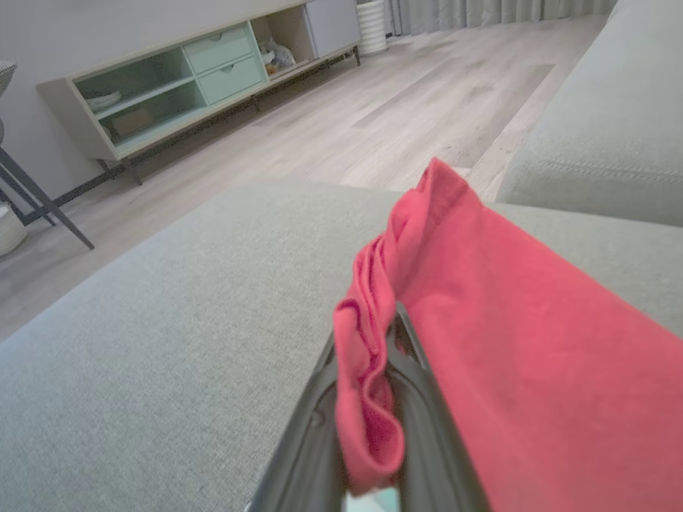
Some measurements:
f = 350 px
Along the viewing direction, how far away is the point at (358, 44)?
289.5 cm

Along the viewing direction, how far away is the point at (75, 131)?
181.7 cm

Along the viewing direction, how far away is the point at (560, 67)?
173.4 cm

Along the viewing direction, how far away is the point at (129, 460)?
19.6 cm

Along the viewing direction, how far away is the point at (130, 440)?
20.7 cm

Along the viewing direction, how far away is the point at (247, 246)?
35.4 cm

